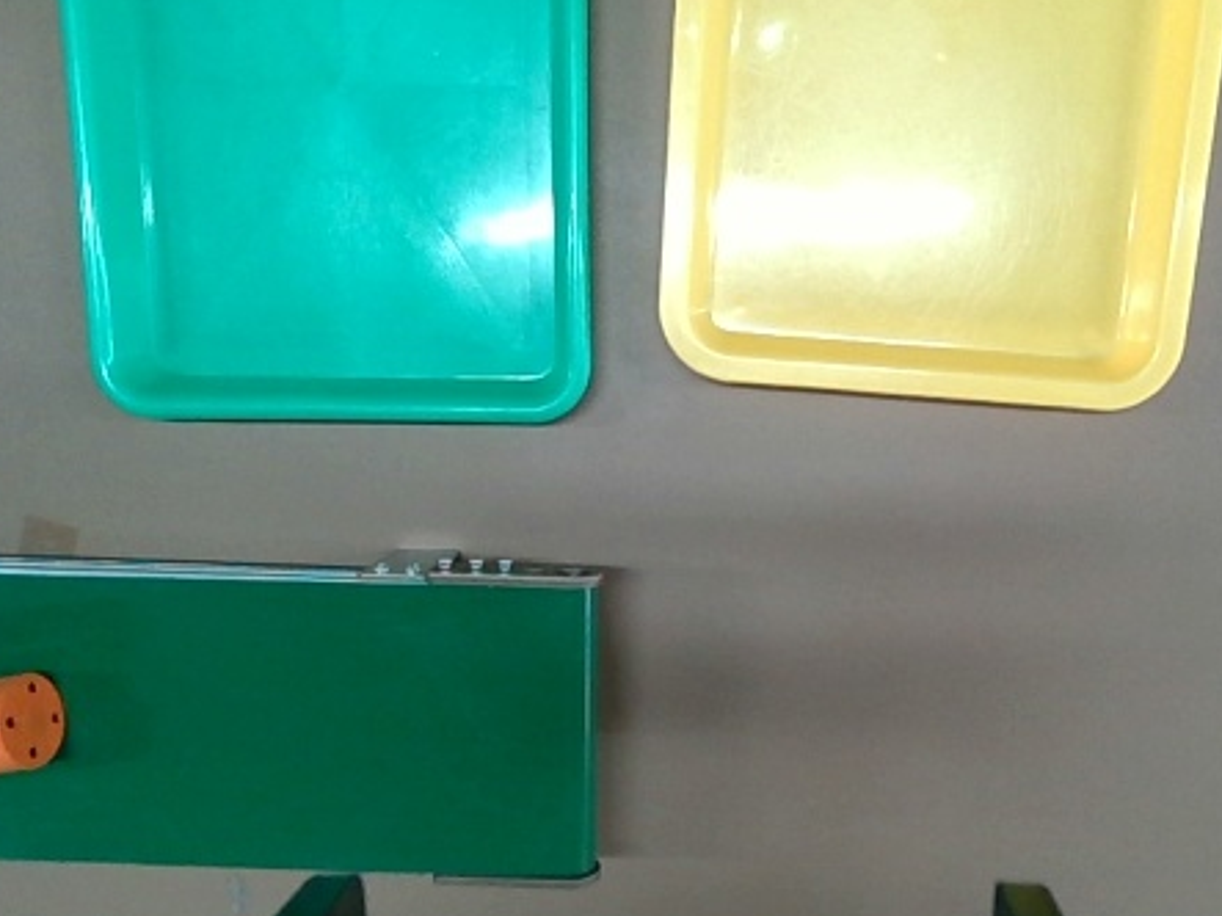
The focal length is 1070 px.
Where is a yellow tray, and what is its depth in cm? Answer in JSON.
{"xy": [947, 62], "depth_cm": 53.6}
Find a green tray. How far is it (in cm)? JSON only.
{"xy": [326, 48], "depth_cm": 53.4}
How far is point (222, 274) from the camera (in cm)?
55.2
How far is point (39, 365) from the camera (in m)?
0.558
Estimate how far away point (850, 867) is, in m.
0.609
